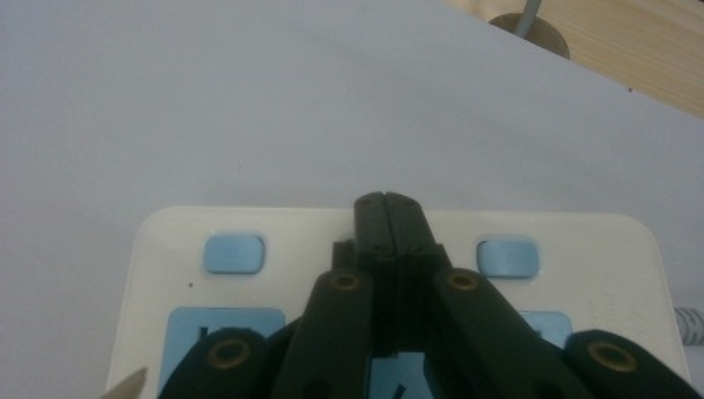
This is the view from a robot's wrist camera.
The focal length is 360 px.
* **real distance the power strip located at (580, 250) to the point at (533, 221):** 1.6 centimetres
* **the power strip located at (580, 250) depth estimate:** 11.2 centimetres
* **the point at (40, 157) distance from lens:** 14.9 centimetres
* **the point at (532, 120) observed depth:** 15.9 centimetres
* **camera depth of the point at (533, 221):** 11.4 centimetres
